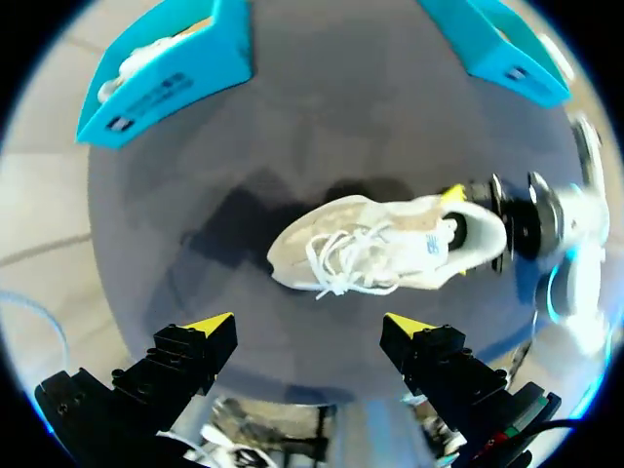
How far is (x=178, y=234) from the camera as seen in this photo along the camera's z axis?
12.07 inches

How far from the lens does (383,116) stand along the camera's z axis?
249 mm

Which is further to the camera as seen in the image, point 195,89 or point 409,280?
point 195,89

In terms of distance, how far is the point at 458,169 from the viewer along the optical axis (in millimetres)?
248

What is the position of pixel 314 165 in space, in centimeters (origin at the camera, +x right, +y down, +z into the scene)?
(0.5, -10.0, 27.0)

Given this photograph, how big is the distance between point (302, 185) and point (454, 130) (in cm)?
26.7

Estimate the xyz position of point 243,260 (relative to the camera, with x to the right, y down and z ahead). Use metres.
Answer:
(-0.103, 0.034, 0.302)

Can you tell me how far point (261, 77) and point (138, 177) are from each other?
30.7 centimetres

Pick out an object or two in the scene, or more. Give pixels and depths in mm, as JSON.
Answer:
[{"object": "shoe", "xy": [370, 254], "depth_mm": 189}]

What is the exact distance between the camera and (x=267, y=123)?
26.5cm

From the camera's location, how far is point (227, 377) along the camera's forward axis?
354 millimetres

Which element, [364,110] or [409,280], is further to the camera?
[364,110]

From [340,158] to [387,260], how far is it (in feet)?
0.52

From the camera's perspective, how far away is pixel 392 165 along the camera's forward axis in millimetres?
260

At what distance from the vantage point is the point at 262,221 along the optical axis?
0.949 feet

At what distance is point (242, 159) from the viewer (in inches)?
10.90

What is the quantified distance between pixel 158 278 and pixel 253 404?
175.6 centimetres

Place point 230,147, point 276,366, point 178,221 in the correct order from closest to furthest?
point 230,147
point 178,221
point 276,366
